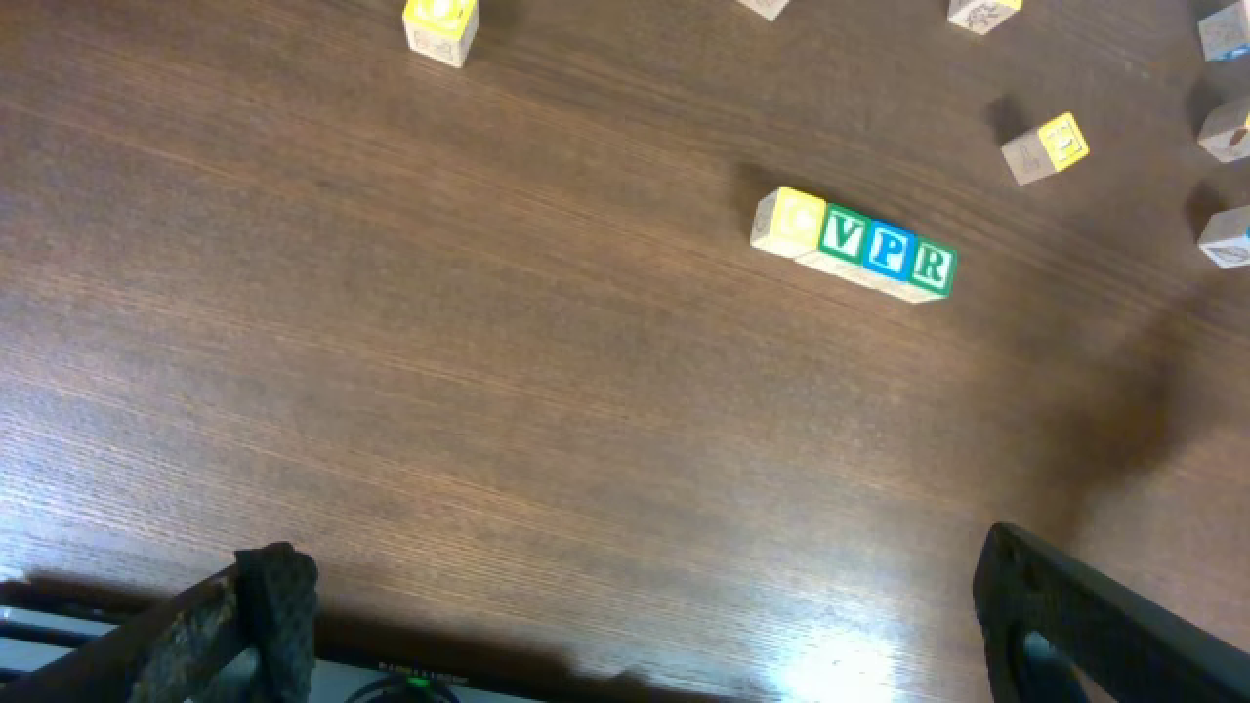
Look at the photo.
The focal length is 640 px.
- Suppose the image is rotated so its left edge becomes the top edge. Would the yellow block at [1061, 135] be below or above the yellow cube at [788, 227]?
- Below.
- If this photo were printed on clear film and viewed from the front, would the yellow block at [1061, 135] be on the left or right of the yellow cube at [788, 227]?
- Right.
- Scanning the photo from top to bottom, do you reach the yellow block at [1061, 135] after the blue block at [891, 243]?
- No.
- Hooking the blue block at [891, 243] and towing it rightward across the picture would take it which way, away from the centre or toward the centre?
- Away from the centre.
